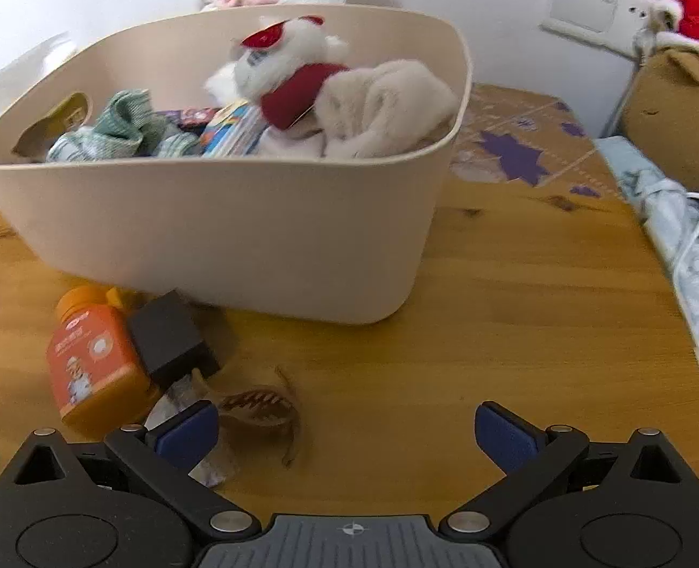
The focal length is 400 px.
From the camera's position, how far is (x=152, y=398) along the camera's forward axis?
175 millimetres

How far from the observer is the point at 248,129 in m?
0.206

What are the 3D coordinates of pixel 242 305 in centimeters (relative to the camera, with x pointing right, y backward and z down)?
(-5.8, -21.3, 1.1)

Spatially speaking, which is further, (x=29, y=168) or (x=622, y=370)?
(x=622, y=370)

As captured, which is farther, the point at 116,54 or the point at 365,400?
the point at 116,54

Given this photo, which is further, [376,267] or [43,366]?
[43,366]

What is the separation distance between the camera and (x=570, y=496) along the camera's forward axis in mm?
56

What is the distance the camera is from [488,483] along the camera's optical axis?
171 millimetres

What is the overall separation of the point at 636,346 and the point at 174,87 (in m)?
0.422

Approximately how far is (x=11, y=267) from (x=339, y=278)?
301 mm

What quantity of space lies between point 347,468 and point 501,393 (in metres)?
0.090

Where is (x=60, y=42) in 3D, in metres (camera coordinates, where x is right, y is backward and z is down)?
(-0.329, -0.306, -0.284)

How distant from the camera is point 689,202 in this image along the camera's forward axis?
26.7 cm

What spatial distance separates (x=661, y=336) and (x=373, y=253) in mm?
222

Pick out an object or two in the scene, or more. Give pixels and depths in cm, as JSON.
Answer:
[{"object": "beige tub", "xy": [226, 235], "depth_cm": 15.8}, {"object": "small black box", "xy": [167, 338], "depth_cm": 18.5}, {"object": "orange bottle", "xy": [91, 360], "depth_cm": 16.6}]

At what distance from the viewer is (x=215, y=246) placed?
165mm

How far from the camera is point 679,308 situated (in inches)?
9.13

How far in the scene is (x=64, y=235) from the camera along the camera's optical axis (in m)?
0.184
